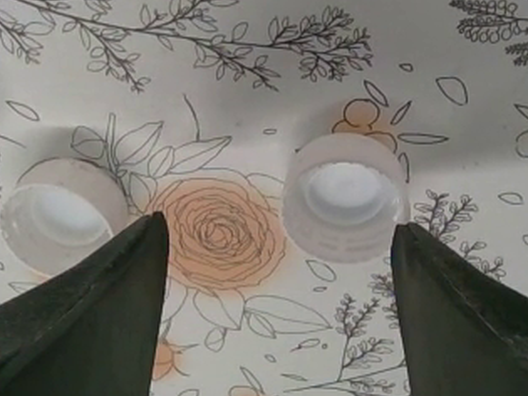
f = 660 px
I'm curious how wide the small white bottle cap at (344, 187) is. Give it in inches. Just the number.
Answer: 1.2
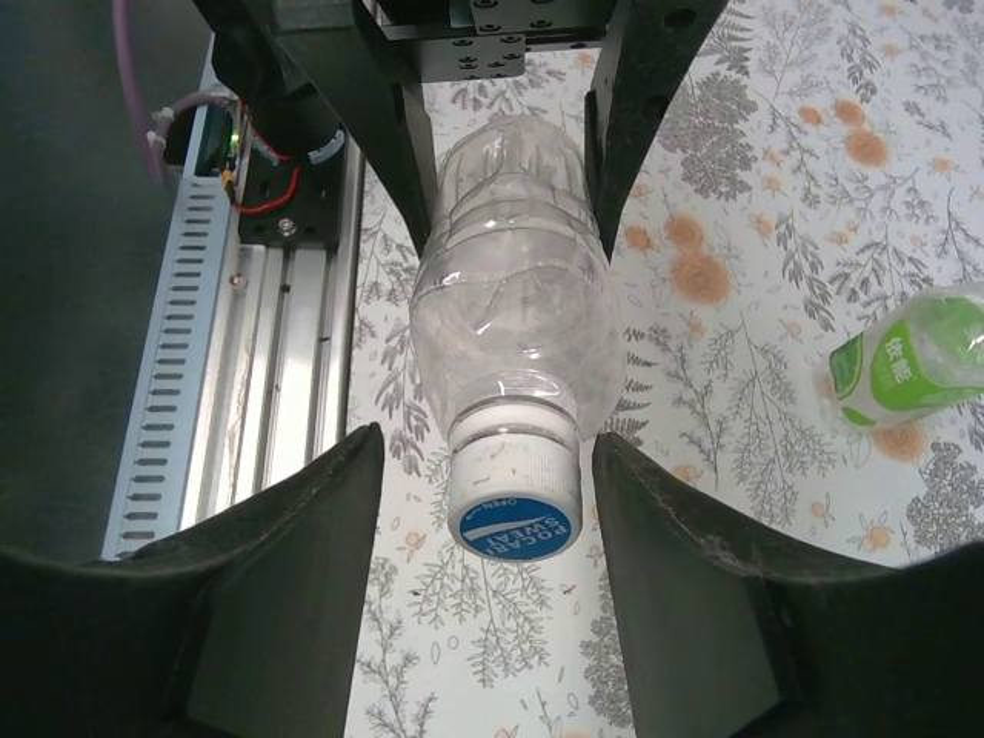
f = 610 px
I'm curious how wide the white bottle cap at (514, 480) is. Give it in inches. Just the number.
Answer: 1.1
